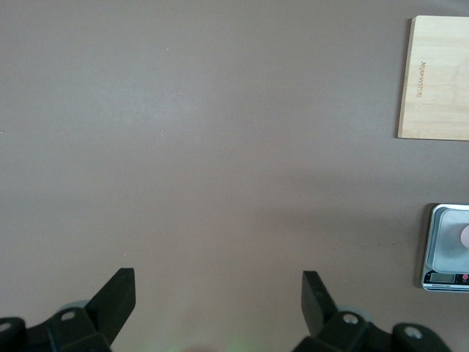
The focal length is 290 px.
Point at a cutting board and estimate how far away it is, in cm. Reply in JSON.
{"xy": [435, 94], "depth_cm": 58.4}
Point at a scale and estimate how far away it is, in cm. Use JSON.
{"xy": [447, 254], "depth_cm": 61.1}
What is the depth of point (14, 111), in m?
0.60
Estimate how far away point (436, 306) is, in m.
0.67
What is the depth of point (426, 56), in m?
0.57
